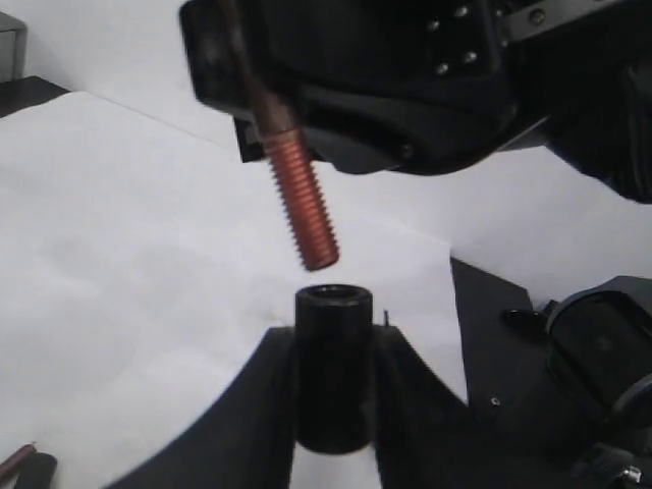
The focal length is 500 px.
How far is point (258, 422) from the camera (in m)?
0.08
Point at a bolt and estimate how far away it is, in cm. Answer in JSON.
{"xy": [303, 204], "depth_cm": 11.5}
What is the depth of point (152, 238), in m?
0.50
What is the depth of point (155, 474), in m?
0.06
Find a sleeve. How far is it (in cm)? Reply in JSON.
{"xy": [333, 391], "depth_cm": 10.4}
